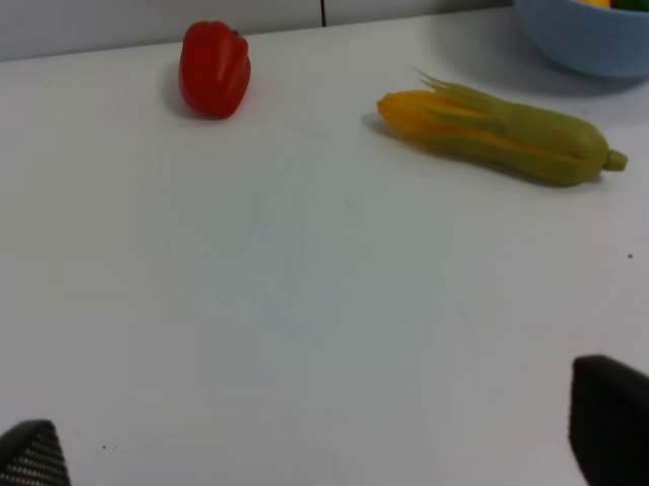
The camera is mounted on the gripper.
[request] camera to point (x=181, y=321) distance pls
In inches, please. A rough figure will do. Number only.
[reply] 17
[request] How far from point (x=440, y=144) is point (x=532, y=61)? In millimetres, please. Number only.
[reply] 161
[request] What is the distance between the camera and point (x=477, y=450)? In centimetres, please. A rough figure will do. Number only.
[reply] 36
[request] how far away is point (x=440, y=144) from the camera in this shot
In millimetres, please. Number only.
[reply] 514
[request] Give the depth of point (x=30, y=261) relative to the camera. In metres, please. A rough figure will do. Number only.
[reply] 0.47
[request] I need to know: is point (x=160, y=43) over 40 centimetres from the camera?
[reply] Yes
